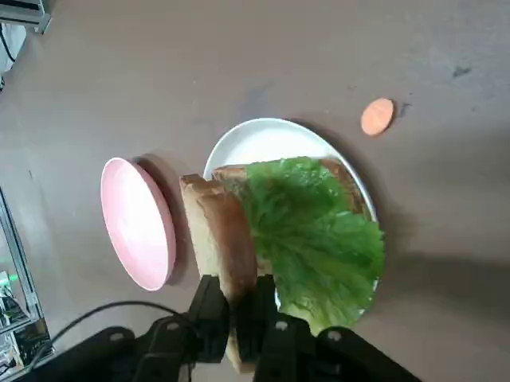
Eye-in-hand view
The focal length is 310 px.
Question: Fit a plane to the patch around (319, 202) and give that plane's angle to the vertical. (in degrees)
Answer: 68

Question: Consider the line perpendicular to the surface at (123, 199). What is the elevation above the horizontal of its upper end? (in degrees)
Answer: 75

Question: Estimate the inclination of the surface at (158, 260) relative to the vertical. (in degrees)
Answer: 78

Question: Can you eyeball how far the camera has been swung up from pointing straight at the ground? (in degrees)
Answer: 46

